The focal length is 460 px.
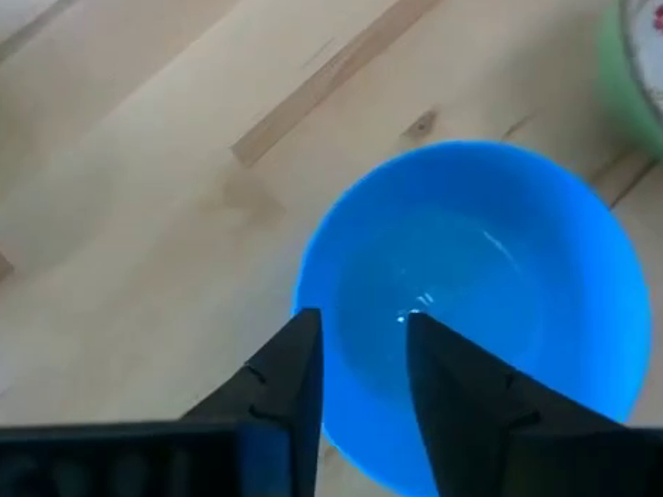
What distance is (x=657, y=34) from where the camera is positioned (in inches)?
7.80

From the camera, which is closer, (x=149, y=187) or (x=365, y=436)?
(x=365, y=436)

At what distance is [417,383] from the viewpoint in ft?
0.314

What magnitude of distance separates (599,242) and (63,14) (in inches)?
8.93

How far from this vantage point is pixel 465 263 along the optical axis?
0.637 ft

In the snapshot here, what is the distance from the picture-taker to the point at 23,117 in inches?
7.34

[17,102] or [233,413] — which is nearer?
[233,413]

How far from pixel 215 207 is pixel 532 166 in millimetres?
121

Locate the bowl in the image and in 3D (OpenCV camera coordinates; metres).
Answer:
[512, 274], at (0.076, 0.011, 0.194)

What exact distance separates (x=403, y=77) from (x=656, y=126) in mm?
96

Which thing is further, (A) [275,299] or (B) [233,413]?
(A) [275,299]

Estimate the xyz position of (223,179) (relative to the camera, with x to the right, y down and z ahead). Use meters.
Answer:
(-0.045, -0.029, 0.192)

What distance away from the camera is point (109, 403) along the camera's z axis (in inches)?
7.24

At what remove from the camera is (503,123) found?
7.96 inches

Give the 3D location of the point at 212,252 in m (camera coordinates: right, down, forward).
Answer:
(-0.049, 0.002, 0.190)

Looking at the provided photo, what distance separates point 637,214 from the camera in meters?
0.205

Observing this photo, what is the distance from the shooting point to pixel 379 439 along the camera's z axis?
6.41 inches

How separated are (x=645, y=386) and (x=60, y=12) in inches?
11.66
